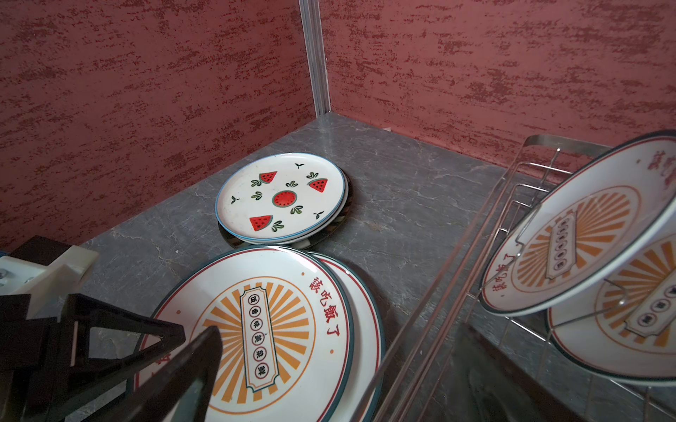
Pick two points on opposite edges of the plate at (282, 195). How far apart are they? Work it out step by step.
Real span ≈ 20.5 cm
Opposite edges: (215, 209), (345, 186)
Span in pixels = sqrt((345 - 215)^2 + (209 - 186)^2) = 132 px
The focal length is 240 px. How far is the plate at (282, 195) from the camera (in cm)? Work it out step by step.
Distance = focal length * real span / span in pixels = 240 * 20.5 / 132 = 37.3 cm
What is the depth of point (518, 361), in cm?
22.7
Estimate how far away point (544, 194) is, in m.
0.373
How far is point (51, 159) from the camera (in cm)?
38.6
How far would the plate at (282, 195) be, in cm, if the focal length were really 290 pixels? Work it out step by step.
Distance = focal length * real span / span in pixels = 290 * 20.5 / 132 = 45.0 cm
